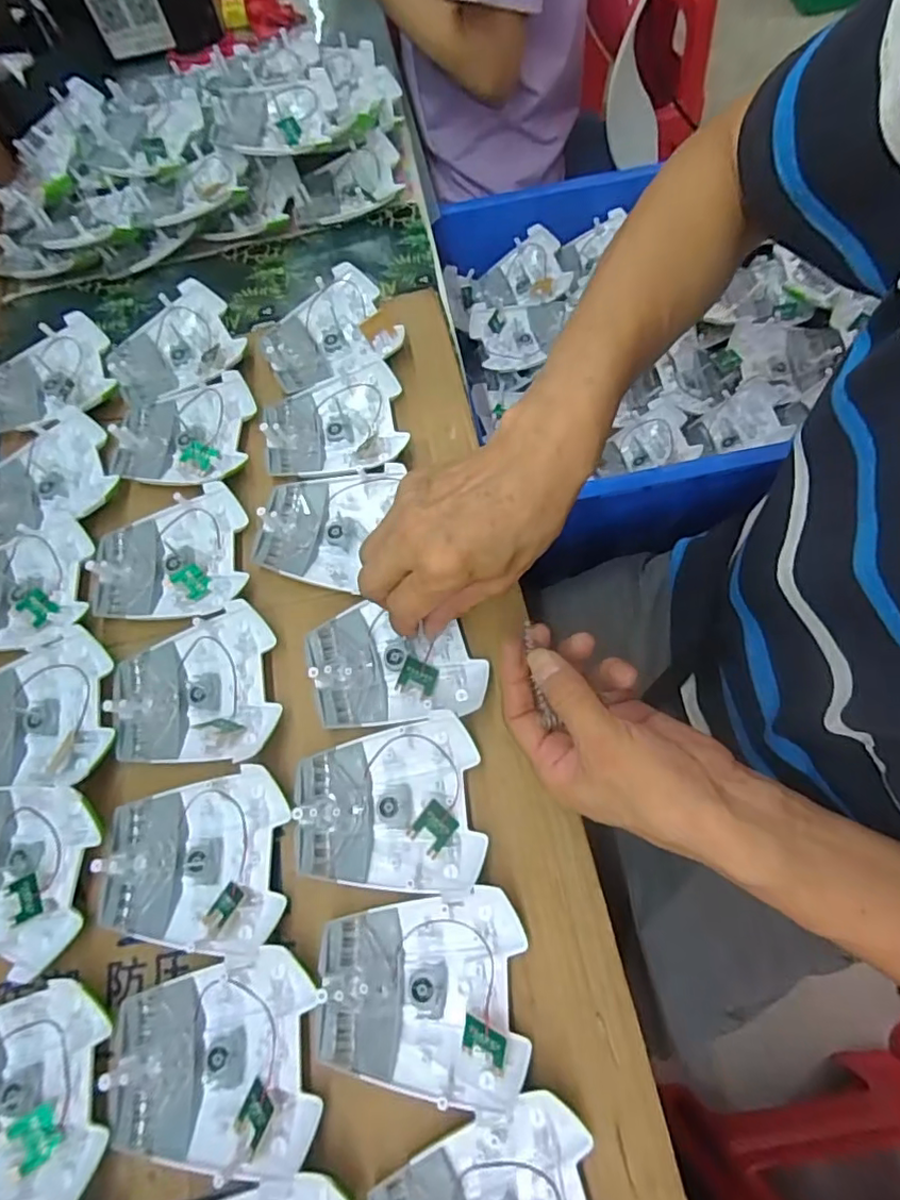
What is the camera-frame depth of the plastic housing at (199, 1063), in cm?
30.9
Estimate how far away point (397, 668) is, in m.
0.374
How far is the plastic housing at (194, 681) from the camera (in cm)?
38.3
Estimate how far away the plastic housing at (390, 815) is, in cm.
34.9
